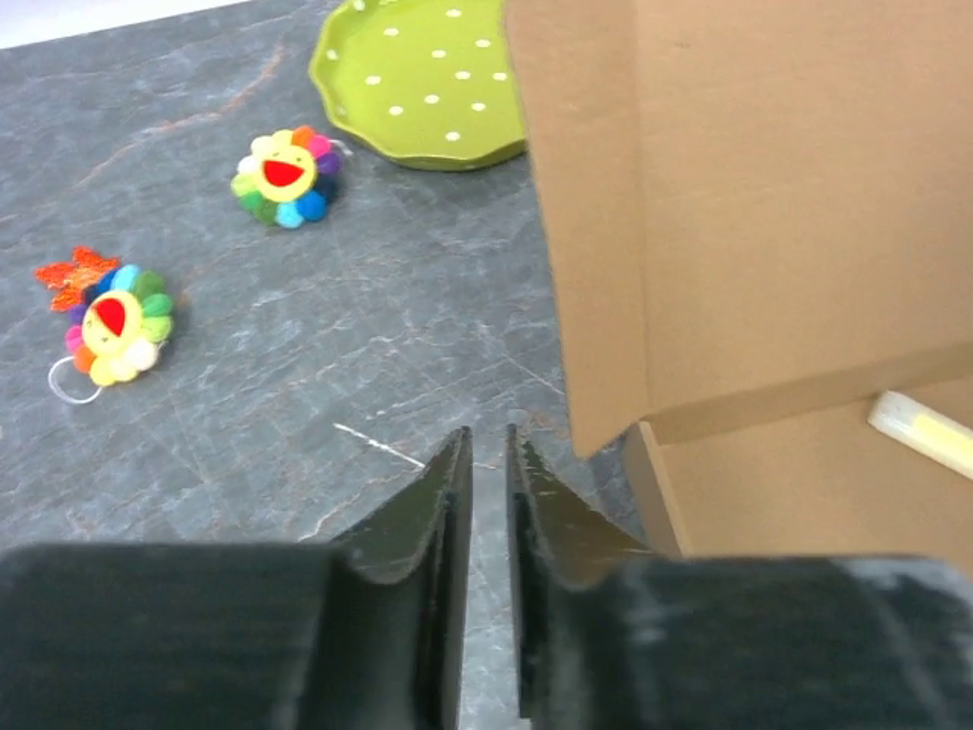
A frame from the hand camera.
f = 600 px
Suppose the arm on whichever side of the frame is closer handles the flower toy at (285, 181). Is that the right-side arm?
no
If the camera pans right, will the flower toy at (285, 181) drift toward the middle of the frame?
no
